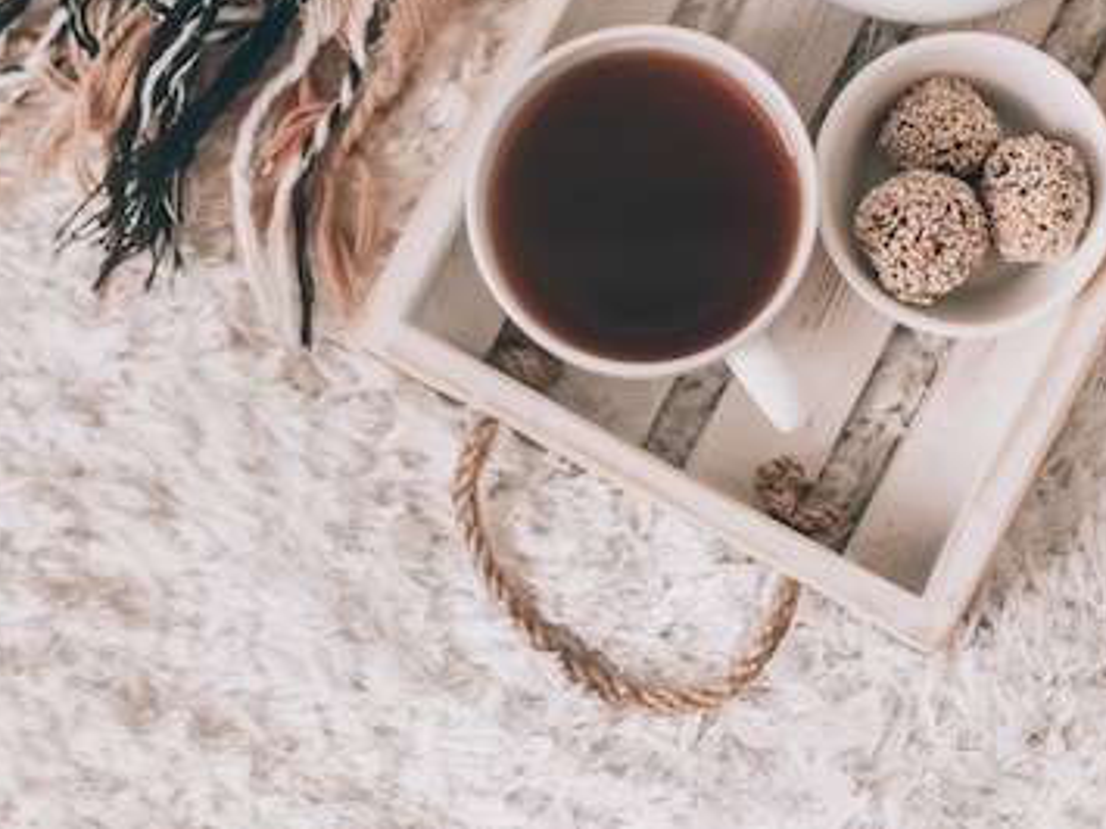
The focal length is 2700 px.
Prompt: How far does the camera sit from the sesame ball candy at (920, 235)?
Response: 0.915 m

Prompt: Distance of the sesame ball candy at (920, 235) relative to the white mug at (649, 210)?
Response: 0.099 m

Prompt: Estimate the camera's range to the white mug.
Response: 0.959 m

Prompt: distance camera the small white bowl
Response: 0.952 m

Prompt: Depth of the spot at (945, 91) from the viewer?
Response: 0.936 m

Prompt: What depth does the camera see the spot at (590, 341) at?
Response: 0.947 m

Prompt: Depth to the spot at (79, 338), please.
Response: 1.046 m

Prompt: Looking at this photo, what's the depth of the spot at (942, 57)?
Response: 0.940 m

